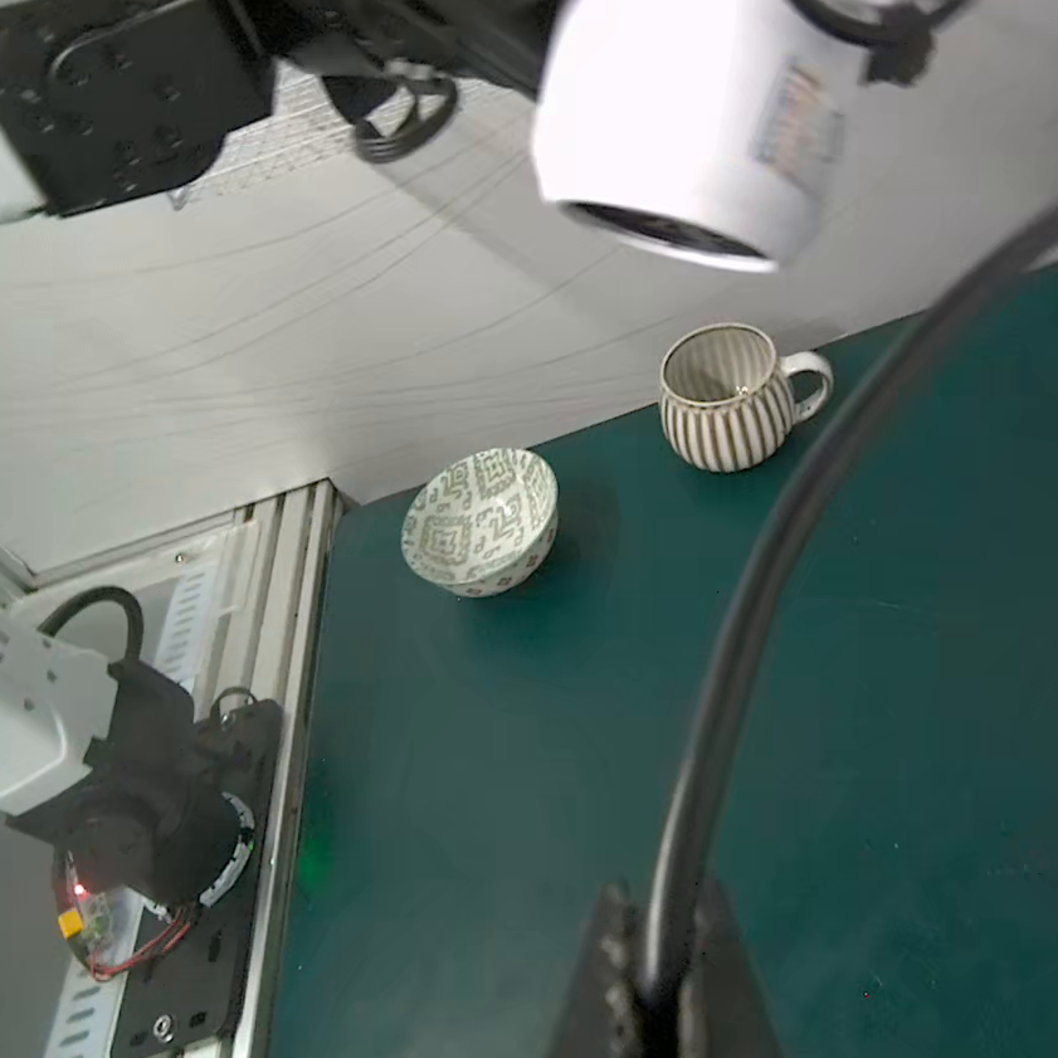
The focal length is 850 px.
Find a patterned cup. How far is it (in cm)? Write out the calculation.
Pixel: (730, 412)
Edges: (709, 469), (764, 334)
Span in pixels = √((764 − 709)² + (469 − 334)²) = 146 px
Physical span ≈ 10.6 cm
Depth = focal length × physical span ÷ span in pixels = 850 × 10.6 ÷ 146 = 61.7 cm
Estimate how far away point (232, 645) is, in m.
0.674
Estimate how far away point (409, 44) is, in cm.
22.7
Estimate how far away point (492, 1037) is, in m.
0.443
